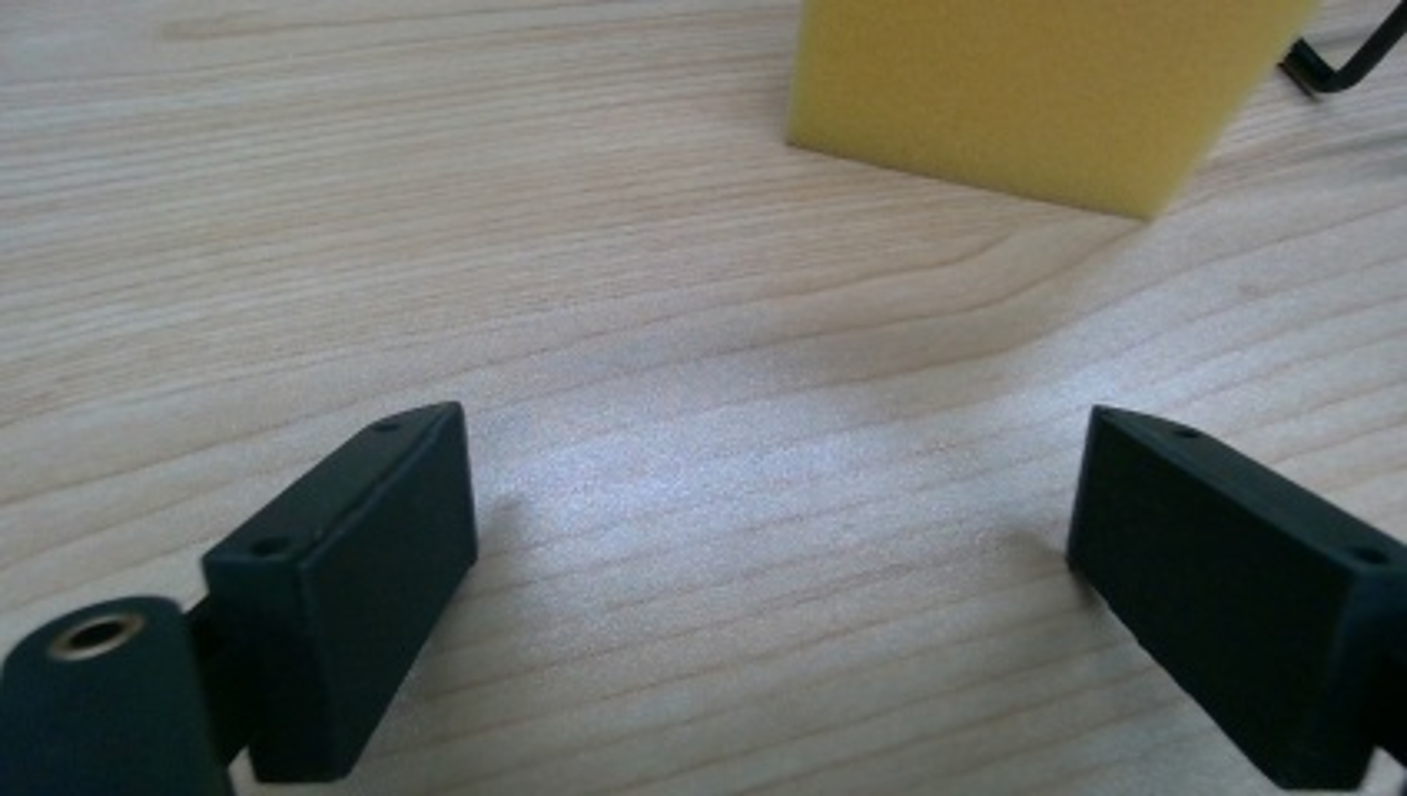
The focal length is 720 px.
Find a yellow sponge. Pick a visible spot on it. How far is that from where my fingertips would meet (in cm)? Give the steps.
Where the fingertips would meet: at (765, 446), depth ≈ 11.4 cm
Yellow sponge: at (1063, 101), depth ≈ 11.5 cm
Forward = object depth − fingertip depth = 11.5 − 11.4 = 0.1 cm
Right of the fingertips ≈ 4.8 cm
Down from the fingertips ≈ -5.5 cm
Distance = √(forward² + right² + down²) = √(0.1² + 4.8² + (-5.5)²) = 7.3 cm
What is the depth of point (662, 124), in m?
0.141
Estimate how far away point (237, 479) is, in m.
0.107
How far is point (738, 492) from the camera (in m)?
0.107
